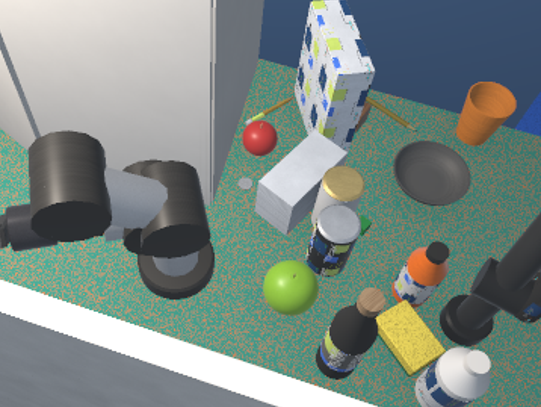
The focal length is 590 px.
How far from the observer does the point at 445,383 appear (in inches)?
30.40

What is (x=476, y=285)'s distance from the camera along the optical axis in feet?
2.64

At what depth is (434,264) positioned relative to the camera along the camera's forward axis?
84.4 centimetres

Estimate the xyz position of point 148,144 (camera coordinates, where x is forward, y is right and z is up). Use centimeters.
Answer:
(89.8, -18.5, 8.8)

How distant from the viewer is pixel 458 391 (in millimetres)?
764

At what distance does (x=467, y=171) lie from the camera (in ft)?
3.46

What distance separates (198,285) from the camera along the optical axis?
2.935 ft

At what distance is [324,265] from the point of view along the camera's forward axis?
0.92 m

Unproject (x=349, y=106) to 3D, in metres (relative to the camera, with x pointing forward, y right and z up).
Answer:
(0.969, 0.129, 0.155)

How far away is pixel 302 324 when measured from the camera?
2.983 ft

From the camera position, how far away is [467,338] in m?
0.89
